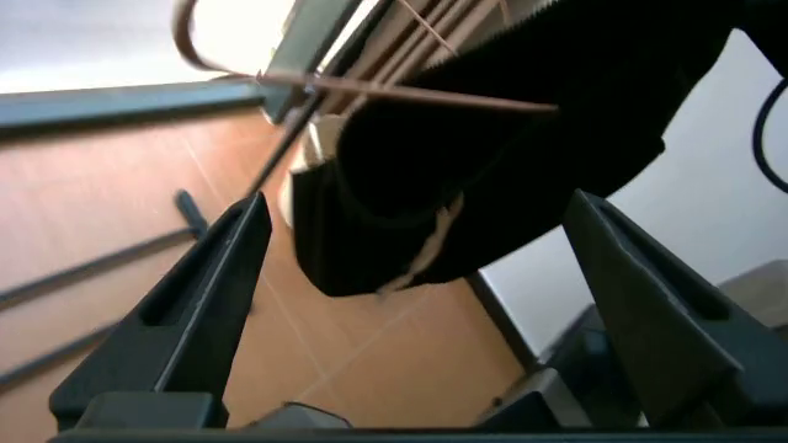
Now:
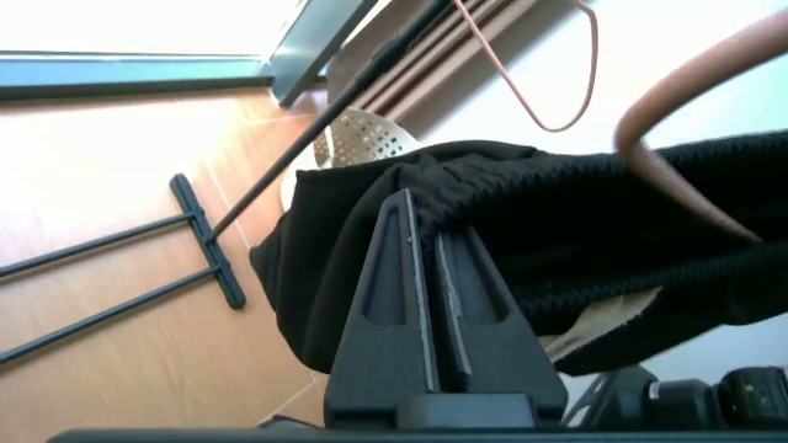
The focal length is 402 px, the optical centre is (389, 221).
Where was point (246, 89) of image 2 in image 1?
[240, 110]
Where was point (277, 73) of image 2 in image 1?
[267, 93]
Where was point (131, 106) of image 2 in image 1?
[134, 132]
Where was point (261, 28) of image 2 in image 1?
[250, 53]
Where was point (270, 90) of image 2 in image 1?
[262, 109]
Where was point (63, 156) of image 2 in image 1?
[75, 180]
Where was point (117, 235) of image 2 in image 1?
[128, 248]
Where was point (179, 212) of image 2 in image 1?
[183, 225]
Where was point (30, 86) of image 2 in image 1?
[43, 119]
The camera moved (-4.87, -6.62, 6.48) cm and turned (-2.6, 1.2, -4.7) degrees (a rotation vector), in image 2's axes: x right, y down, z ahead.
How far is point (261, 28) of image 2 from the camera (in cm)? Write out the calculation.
In image 1: (250, 53)
Lens distortion: small
With the camera's turn undone = (250, 53) rotated by (2.6, -1.2, 4.7) degrees = (253, 18)
Shift in y = 18 − 28 = -10 px
Pixels from centre = 18 − 221 = -203 px
Depth = (focal length × move down − pixels from centre × move ahead) ÷ shift = (402 × (-6.62) − (-203) × 6.48) ÷ (-10) = (-2661.24 − (-1315.44)) ÷ (-10) = -1345.8 ÷ (-10) = 134.6 cm
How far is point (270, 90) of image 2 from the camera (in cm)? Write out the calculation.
In image 1: (262, 109)
Lens distortion: small
With the camera's turn undone = (262, 109) rotated by (2.6, -1.2, 4.7) degrees = (261, 78)
Shift in y = 78 − 90 = -12 px
Pixels from centre = 78 − 221 = -143 px
Depth = (focal length × move down − pixels from centre × move ahead) ÷ shift = (402 × (-6.62) − (-143) × 6.48) ÷ (-12) = (-2661.24 − (-926.64)) ÷ (-12) = -1734.6 ÷ (-12) = 144.5 cm
